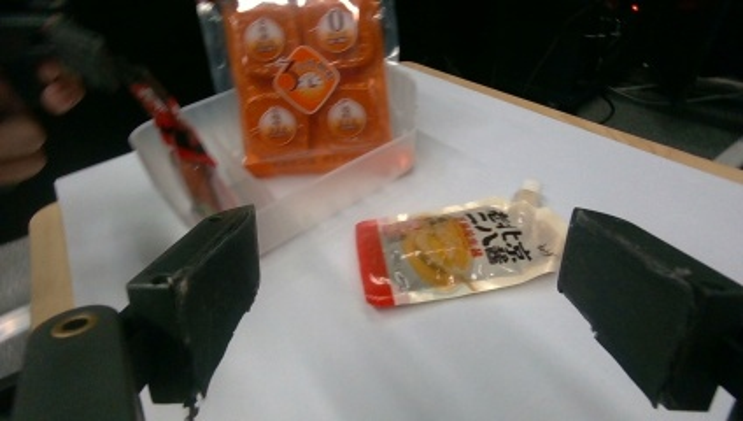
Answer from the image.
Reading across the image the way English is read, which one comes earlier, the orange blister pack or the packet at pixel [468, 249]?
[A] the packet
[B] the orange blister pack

B

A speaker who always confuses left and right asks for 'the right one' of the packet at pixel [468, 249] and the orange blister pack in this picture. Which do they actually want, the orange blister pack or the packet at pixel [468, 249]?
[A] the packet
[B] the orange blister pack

B

